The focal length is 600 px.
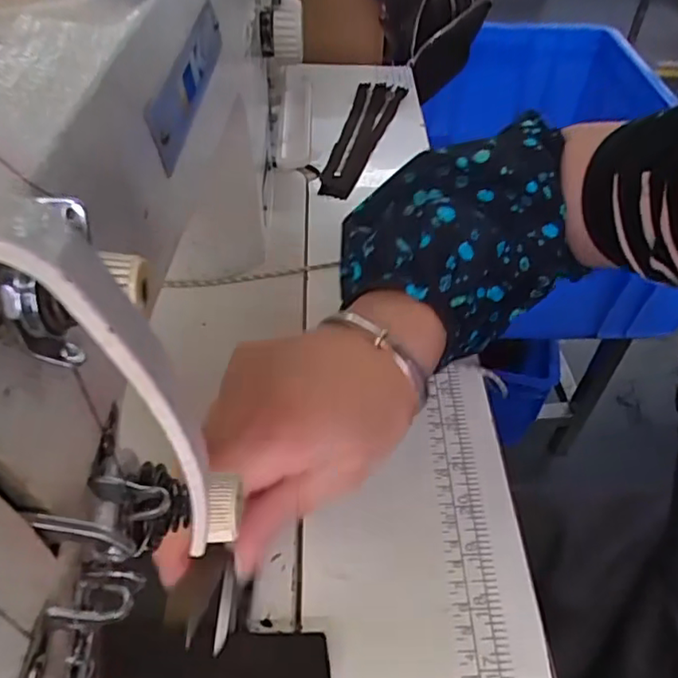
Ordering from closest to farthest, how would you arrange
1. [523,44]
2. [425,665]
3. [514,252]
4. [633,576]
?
[425,665] < [514,252] < [633,576] < [523,44]

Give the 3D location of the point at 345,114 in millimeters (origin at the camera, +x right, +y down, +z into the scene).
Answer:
(6, -221, 581)

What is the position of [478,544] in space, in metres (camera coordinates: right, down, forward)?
(0.070, 0.103, 0.301)

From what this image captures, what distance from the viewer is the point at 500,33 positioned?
89.6 cm

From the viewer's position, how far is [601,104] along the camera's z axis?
95.3 centimetres

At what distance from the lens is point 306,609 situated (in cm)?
27.8

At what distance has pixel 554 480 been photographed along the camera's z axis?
115.2 cm

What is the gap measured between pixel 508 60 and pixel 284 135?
2.235ft

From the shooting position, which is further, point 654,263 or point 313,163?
point 313,163

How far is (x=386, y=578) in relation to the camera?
0.951 feet

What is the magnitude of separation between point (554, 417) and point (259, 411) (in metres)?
0.959

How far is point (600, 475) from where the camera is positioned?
1.154 meters

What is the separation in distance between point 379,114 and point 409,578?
0.440 meters

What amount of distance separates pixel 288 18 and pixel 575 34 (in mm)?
773

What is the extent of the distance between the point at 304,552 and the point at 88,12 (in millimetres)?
239

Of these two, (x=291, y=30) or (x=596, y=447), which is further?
(x=596, y=447)

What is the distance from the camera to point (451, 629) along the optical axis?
0.274 metres

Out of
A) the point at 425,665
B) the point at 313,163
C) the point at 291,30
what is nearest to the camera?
the point at 425,665

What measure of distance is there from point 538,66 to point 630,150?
760 mm

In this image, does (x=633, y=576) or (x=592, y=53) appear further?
(x=592, y=53)

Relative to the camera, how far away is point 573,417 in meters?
1.099

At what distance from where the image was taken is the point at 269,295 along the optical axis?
42.3 centimetres

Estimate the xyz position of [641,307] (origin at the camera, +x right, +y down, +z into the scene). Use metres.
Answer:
(0.361, -0.037, 0.700)
